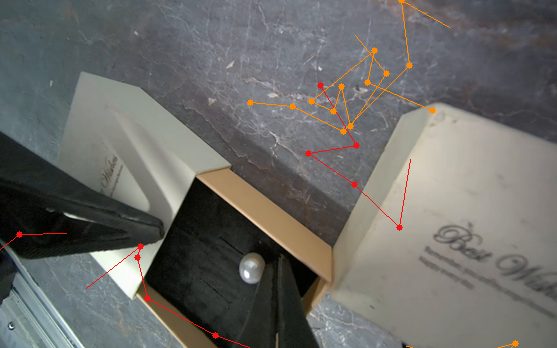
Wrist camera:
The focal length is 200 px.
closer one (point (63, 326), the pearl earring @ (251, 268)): The pearl earring @ (251, 268)
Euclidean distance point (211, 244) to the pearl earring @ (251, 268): 3cm
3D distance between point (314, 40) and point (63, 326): 35cm
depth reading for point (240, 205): 9cm
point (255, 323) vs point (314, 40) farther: Point (314, 40)
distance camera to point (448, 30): 9cm
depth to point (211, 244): 11cm
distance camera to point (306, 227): 12cm
